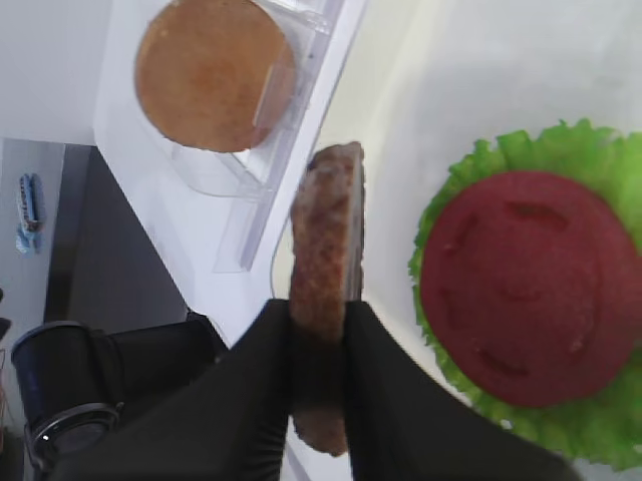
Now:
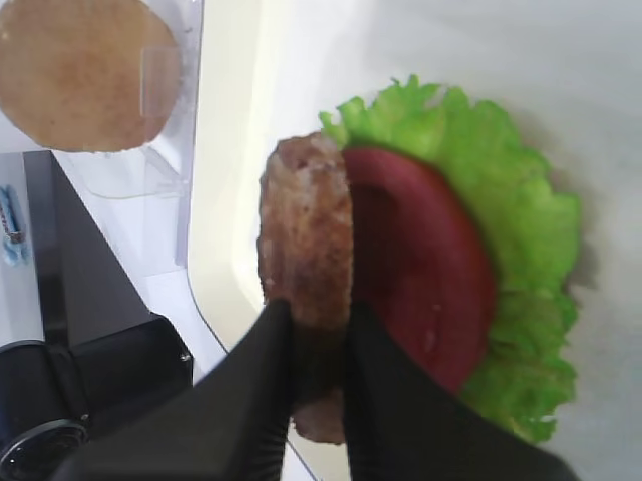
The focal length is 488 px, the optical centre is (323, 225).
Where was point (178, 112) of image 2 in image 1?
[281, 126]
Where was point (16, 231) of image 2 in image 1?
[35, 220]
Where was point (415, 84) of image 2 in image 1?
[587, 126]
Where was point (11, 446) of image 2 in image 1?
[48, 424]
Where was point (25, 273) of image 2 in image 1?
[33, 262]
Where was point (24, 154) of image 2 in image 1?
[66, 147]
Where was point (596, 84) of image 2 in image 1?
out of view
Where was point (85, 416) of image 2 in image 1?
[121, 403]
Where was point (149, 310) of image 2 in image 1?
[189, 309]
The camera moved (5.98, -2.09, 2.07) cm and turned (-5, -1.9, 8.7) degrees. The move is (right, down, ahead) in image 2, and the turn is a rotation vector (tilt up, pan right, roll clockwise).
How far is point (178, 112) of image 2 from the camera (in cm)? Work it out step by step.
Same point in image 1: (281, 126)
Lens distortion: small
Without the rotation = (281, 126) rotated by (5, 1.9, -8.7) degrees = (278, 88)
Shift in x = 278 - 178 = 100 px
Pixels from centre = 278 - 323 = -45 px
Depth = (focal length · move right - pixels from centre · move ahead) / shift = (488 · 5.98 - (-45) · 2.07) / 100 = (2918.24 - (-93.15)) / 100 = 3011.39 / 100 = 30.1 cm
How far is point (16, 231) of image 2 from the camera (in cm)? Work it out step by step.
Same point in image 1: (35, 220)
Lens distortion: small
Without the rotation = (35, 220) rotated by (5, 1.9, -8.7) degrees = (55, 220)
Shift in x = 55 - 16 = 39 px
Pixels from centre = 55 - 323 = -268 px
Depth = (focal length · move right - pixels from centre · move ahead) / shift = (488 · 5.98 - (-268) · 2.07) / 39 = (2918.24 - (-554.76)) / 39 = 3473 / 39 = 89.1 cm
